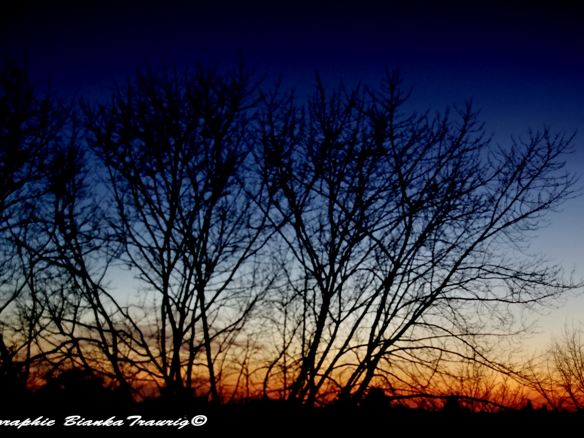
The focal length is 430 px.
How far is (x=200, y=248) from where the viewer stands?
838 centimetres

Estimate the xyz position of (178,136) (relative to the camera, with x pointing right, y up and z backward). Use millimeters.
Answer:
(-2267, 1669, -8760)

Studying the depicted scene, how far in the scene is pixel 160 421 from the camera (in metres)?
7.88

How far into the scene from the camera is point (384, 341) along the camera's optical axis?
7.89 m

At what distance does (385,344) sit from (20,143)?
8401 mm

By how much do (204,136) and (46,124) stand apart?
3274 millimetres

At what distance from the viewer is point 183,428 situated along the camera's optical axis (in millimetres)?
7941

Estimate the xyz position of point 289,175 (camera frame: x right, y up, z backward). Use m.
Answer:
(-0.03, 0.89, -8.79)

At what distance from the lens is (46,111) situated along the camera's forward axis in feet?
29.9

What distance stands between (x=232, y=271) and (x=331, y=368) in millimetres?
2624

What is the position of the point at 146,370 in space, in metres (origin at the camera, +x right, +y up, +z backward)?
(-2.59, -2.71, -7.85)

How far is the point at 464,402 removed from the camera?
24.1ft

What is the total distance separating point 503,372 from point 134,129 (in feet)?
27.2

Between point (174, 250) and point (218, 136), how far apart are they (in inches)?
97.2

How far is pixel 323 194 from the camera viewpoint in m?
8.69

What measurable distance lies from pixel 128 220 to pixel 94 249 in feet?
2.78

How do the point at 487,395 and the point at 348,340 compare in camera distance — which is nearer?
the point at 348,340

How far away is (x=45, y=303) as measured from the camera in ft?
29.3

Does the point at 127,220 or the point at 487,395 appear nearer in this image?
the point at 127,220

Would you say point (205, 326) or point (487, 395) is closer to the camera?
point (205, 326)

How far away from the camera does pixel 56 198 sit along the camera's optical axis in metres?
8.91
